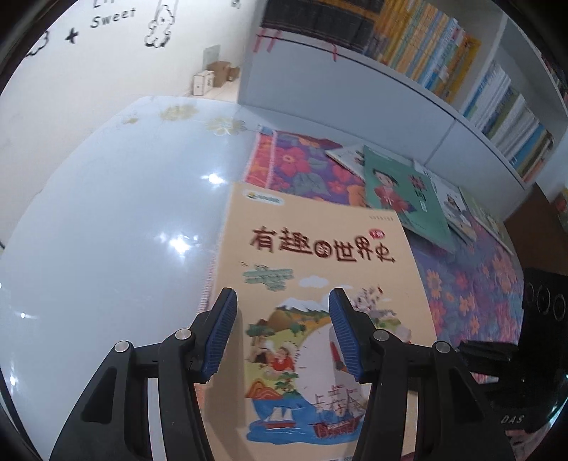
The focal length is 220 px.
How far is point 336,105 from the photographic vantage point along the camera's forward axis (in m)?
0.395

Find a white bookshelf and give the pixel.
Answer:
(355, 89)

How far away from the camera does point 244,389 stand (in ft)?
0.324

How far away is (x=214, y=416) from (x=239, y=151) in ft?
1.023

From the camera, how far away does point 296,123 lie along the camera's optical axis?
0.398m

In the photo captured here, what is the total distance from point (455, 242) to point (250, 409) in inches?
15.54

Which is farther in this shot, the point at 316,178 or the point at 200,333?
the point at 316,178

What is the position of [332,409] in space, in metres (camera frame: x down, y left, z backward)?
(0.107, -0.031, -0.101)

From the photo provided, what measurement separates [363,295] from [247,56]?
17.96 inches

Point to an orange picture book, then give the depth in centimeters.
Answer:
(320, 255), 16.7 centimeters

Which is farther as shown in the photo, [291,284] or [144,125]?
[144,125]

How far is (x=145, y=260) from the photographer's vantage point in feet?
0.580

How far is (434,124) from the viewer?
14.64 inches

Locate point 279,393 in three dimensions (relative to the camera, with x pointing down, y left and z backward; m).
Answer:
(0.090, 0.002, -0.102)

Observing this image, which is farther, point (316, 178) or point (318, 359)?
point (316, 178)

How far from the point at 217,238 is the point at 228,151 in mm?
154

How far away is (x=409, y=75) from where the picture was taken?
12.97 inches

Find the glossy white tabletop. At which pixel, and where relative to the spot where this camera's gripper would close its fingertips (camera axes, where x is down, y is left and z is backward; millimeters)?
(107, 213), offset (-62, 204, -64)

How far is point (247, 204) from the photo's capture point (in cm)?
18.2

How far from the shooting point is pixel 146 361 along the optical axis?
6.0cm
